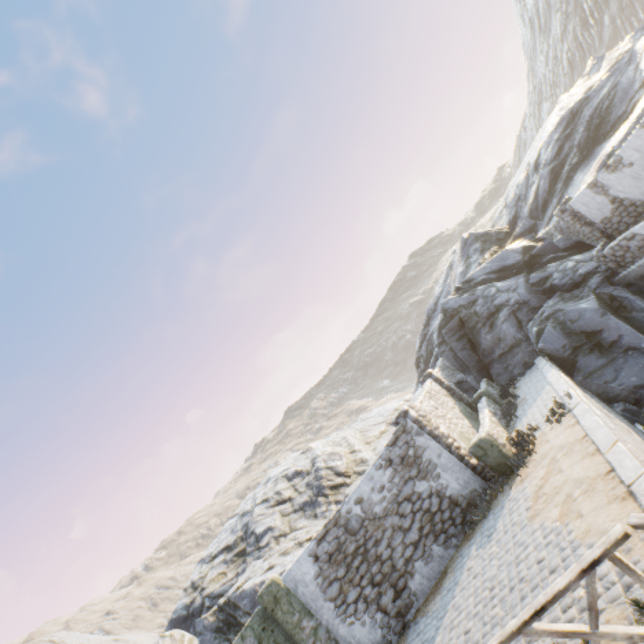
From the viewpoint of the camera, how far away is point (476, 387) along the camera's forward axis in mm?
21069

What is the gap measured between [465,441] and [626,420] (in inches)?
209

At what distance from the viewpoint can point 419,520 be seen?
40.3 feet

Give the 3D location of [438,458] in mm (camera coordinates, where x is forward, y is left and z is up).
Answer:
(12946, -3274, -3879)

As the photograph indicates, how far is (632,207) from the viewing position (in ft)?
51.6

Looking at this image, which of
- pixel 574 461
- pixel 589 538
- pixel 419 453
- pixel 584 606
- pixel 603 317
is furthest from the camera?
pixel 603 317

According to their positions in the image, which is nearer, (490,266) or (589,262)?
(589,262)

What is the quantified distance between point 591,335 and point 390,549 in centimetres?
1125

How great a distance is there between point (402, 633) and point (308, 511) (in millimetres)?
8127

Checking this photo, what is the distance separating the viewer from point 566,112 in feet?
89.7

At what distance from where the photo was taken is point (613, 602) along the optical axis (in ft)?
19.4

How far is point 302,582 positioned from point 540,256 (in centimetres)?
1673

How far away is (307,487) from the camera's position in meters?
20.5

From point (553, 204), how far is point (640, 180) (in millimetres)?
11178

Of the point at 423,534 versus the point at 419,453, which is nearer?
the point at 423,534

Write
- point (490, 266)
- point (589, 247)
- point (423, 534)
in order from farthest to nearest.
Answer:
point (490, 266) > point (589, 247) > point (423, 534)

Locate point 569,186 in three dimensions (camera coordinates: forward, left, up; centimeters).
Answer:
(2496, -1366, 760)

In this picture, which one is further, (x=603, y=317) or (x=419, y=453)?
(x=603, y=317)

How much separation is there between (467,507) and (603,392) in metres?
8.17

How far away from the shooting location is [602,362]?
16716 millimetres

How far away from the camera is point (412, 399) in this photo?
84.7 feet

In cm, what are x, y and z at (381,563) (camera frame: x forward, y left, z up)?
(1183, -151, -626)

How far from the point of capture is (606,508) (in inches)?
293
